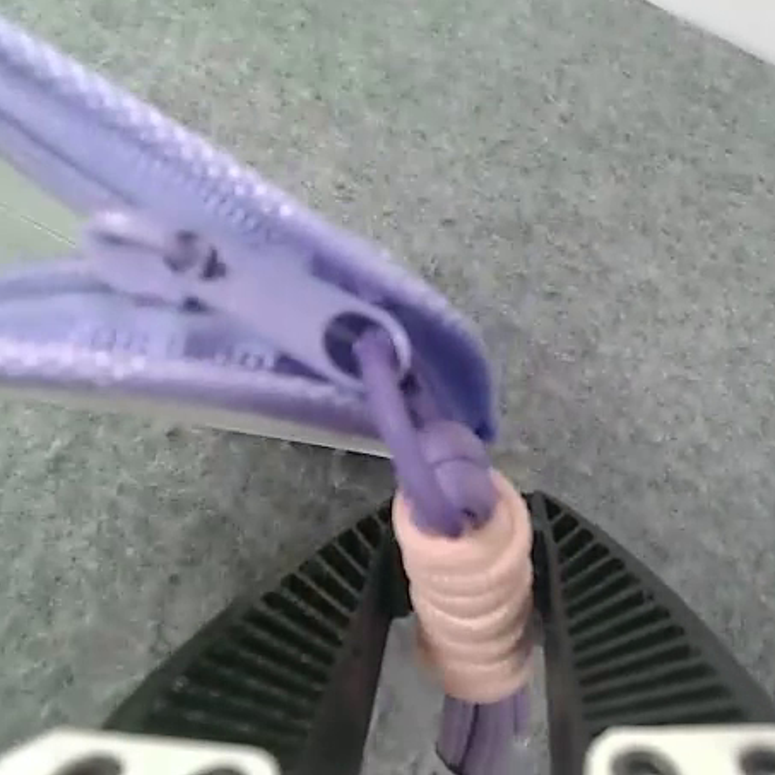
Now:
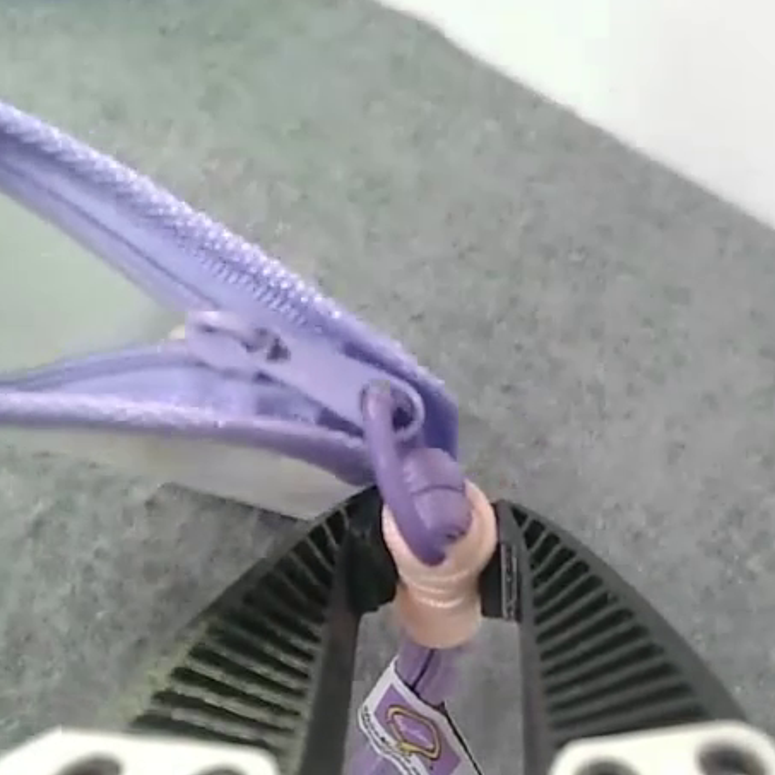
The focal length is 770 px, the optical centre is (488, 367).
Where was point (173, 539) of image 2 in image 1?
[200, 471]
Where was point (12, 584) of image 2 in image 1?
[36, 523]
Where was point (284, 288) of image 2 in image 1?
moved
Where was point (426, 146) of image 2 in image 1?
[449, 31]
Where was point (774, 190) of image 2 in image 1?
out of view
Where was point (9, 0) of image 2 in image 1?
out of view
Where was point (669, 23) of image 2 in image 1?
out of view
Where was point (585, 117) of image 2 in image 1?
out of view
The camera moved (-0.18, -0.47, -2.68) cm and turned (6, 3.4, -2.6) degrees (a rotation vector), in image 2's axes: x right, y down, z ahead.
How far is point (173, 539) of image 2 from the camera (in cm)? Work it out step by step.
Same point in image 1: (200, 471)
Lens distortion: small
With the camera's turn undone = (200, 471) rotated by (-6, -3.4, 2.6) degrees = (134, 543)
Shift in x = 134 - 173 = -39 px
Pixels from centre = 134 - 488 = -354 px
Depth = (focal length * move right - pixels from centre * move ahead) / shift = (770 * (-0.18) - (-354) * (-2.68)) / (-39) = (-138.6 - 948.72) / (-39) = -1087.32 / (-39) = 27.9 cm
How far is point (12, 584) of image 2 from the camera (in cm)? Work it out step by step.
Same point in image 1: (36, 523)
Lens distortion: small
With the camera's turn undone = (36, 523) rotated by (-6, -3.4, 2.6) degrees = (-50, 594)
Shift in x = -50 - 12 = -62 px
Pixels from centre = -50 - 488 = -538 px
Depth = (focal length * move right - pixels from centre * move ahead) / shift = (770 * (-0.18) - (-538) * (-2.68)) / (-62) = (-138.6 - 1441.84) / (-62) = -1580.44 / (-62) = 25.5 cm
